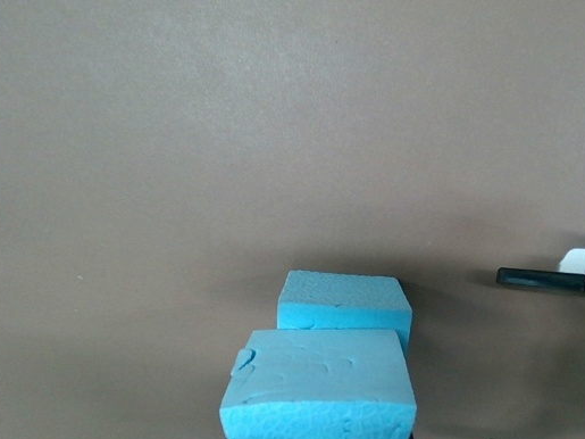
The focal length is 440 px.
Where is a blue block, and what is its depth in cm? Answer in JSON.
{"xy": [317, 300], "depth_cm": 17.8}
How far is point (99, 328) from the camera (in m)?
0.25
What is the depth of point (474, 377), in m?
0.26
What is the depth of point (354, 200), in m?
0.23
